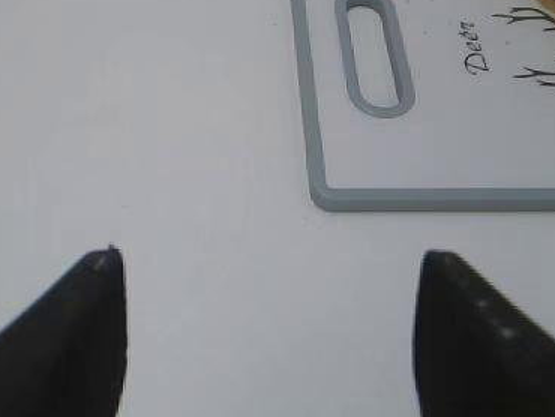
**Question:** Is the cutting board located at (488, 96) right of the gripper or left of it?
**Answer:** right

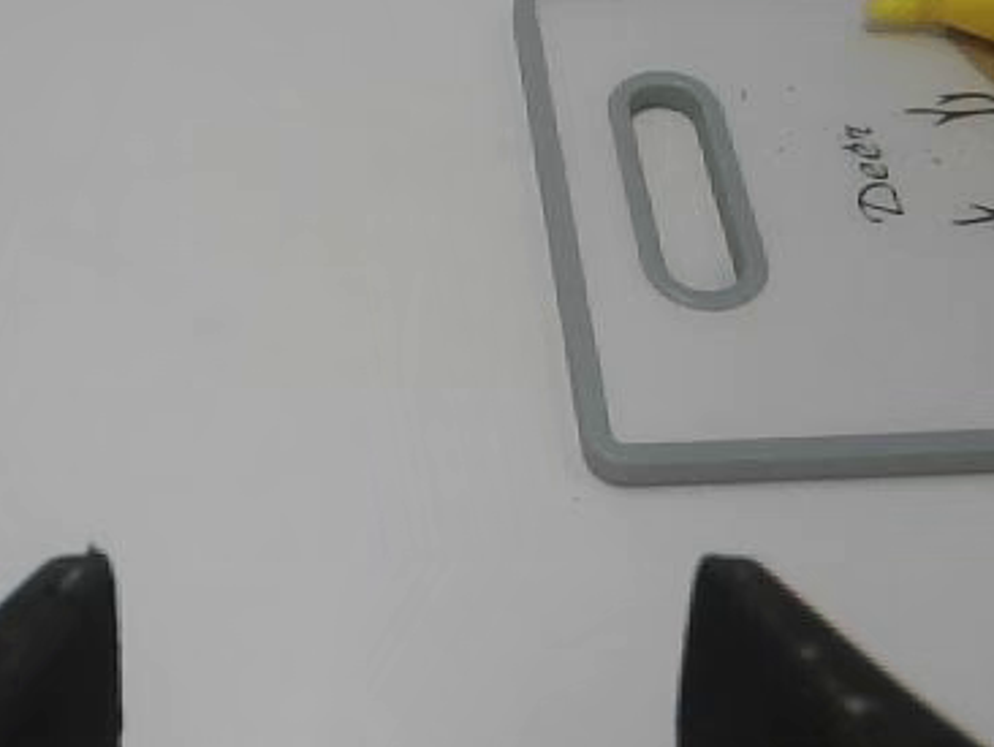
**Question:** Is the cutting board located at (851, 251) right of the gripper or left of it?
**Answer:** right

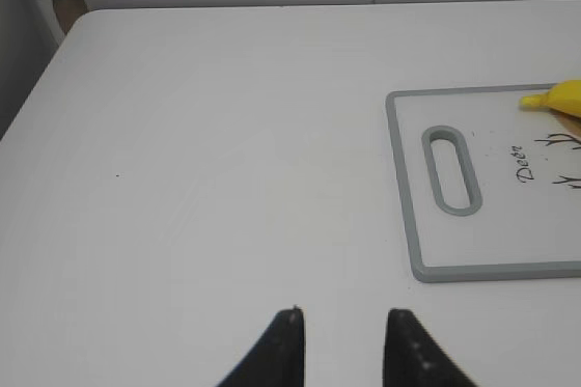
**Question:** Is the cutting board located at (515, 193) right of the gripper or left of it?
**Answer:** right

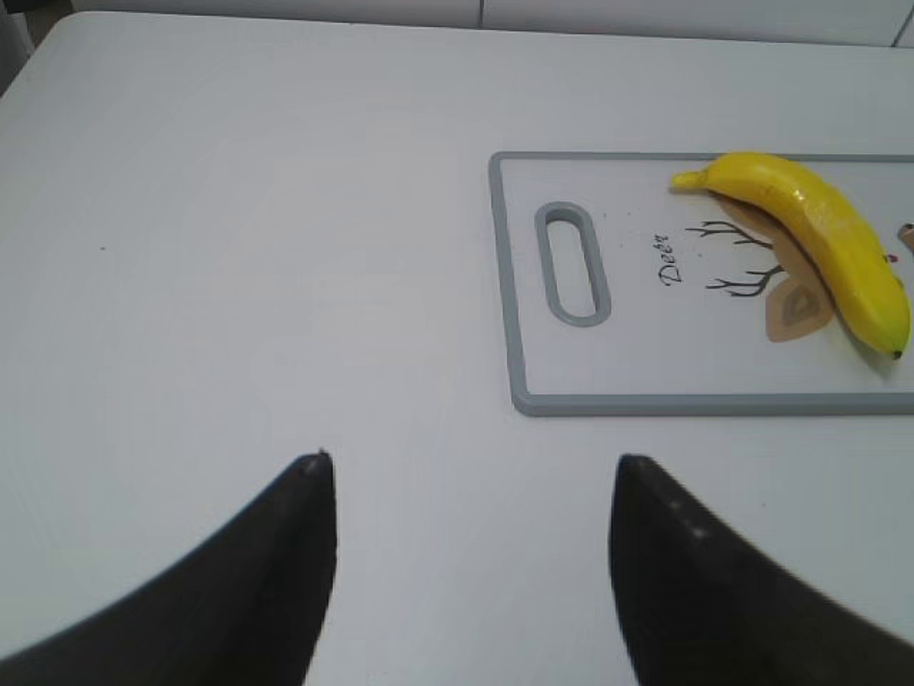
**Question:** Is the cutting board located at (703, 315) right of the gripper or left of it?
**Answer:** right

